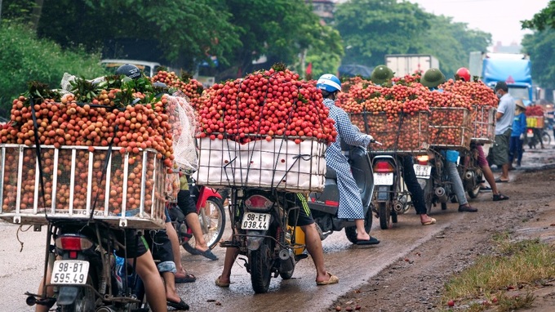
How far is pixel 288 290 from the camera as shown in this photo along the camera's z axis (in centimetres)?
849

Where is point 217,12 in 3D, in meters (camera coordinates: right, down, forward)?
(-2.30, -5.48, 36.78)

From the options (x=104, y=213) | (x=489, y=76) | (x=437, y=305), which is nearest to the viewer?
(x=104, y=213)

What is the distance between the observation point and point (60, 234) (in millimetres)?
5785

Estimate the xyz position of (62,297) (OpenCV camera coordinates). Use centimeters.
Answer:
(-125, 82, 557)

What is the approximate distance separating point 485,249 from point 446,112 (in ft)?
11.9

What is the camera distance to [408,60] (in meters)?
56.1

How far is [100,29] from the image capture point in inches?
1377

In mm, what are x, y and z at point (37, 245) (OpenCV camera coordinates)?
(-2786, 1040, 11180)

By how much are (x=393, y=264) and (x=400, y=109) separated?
335cm

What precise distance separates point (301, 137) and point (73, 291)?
2759 millimetres

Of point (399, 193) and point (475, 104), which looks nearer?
point (399, 193)

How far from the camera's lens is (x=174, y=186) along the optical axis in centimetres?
685

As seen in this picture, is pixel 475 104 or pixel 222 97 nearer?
pixel 222 97

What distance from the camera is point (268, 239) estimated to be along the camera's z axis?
8234mm

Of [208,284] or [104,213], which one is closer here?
[104,213]

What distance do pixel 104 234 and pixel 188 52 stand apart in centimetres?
3091

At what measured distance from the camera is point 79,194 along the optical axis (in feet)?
18.8

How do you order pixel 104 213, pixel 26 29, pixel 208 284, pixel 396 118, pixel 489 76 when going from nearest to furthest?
pixel 104 213 < pixel 208 284 < pixel 396 118 < pixel 26 29 < pixel 489 76

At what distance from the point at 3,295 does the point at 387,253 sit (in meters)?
4.28

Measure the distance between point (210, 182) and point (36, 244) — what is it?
4.01 m

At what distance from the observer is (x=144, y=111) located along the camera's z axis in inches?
231

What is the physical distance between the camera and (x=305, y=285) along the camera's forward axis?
873cm
